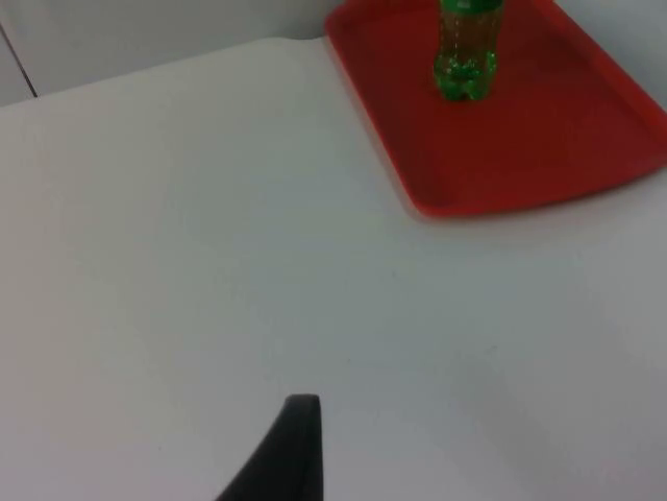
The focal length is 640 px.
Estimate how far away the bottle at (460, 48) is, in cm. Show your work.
Physical size ≈ 5.4 cm
Opposite edges: (439, 47), (495, 51)
Apparent size = √((495 − 439)² + (51 − 47)²) = 56 px
Distance = focal length × physical size / apparent size = 640 × 5.4 / 56 = 61.7 cm
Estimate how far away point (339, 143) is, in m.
0.62
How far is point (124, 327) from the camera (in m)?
0.49
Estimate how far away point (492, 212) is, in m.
0.55
